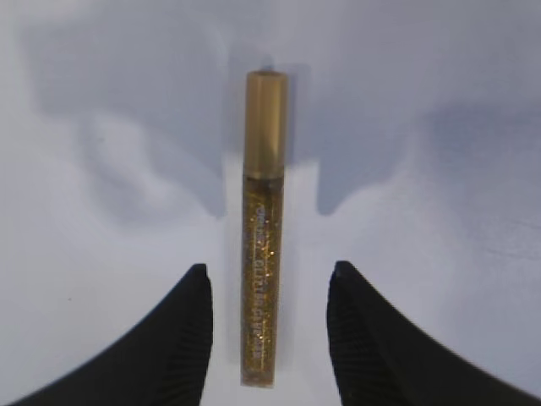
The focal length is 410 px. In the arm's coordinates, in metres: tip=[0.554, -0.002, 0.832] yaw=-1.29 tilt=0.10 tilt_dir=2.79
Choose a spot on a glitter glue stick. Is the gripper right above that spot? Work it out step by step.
Glitter glue stick: at (263, 229)
Going straight down, the gripper lands at: (271, 227)
Gap right in the image ≈ -0.002 m
Gap up in the image ≈ -0.001 m
Image right, in the arm's axes = (cos(yaw), sin(yaw)) = (cos(-1.29), sin(-1.29)) = (0.277, -0.961)
Image up, in the arm's axes = (-sin(yaw), cos(yaw)) = (0.961, 0.277)
Move = gap right × image right + gap up × image up = -0.002 × (0.277, -0.961) + (-0.001) × (0.961, 0.277) = (-0.002, 0.002) m
Goal = tip + move = (0.554, -0.002) + (-0.002, 0.002) = (0.552, 0.000) m
Length of the move = √((-0.002)² + 0.002²) = 0.003 m
Lined up (within 0.02 m)? 0.003 < 0.02, so yes
